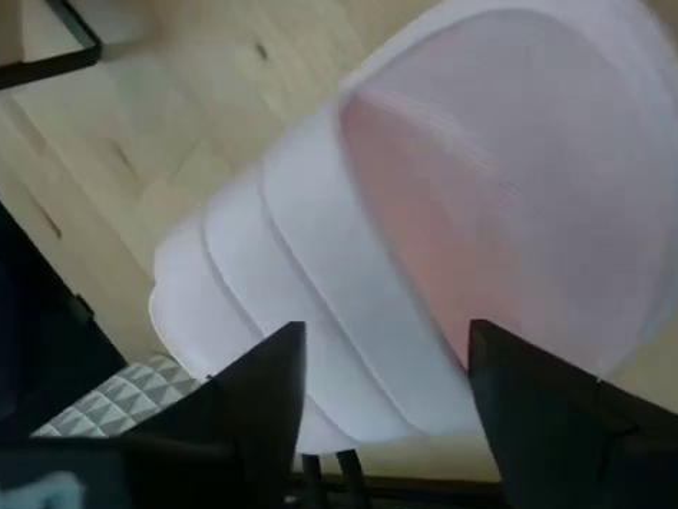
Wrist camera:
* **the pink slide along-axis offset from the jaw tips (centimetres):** 2.0
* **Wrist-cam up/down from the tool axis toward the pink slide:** up
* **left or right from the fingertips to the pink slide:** right
